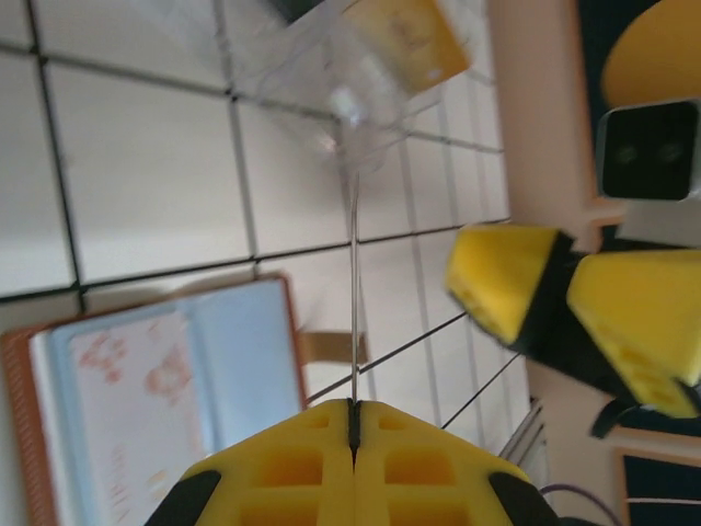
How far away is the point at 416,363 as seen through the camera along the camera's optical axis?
1.343 feet

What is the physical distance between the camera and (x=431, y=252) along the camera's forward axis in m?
0.447

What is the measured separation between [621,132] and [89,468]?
27.2 centimetres

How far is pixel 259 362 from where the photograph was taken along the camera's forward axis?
9.97 inches

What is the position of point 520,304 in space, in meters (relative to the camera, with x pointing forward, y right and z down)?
(0.197, 0.079, 0.018)

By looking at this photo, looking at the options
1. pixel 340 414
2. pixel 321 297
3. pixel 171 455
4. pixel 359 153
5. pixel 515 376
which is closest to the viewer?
pixel 340 414

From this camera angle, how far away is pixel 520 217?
0.694 meters

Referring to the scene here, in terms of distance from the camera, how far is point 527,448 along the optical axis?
0.641 meters

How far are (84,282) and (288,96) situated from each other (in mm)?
179

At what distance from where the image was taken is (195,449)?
0.213 meters

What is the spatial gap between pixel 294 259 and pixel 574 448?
64.1cm

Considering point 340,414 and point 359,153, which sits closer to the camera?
point 340,414

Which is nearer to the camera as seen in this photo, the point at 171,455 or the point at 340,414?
the point at 340,414

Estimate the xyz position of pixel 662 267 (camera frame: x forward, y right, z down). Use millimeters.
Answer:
(120, 88, 1)

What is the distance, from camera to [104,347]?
0.579ft

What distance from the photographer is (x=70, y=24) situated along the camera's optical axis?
0.631 ft

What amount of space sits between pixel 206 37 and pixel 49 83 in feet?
0.311
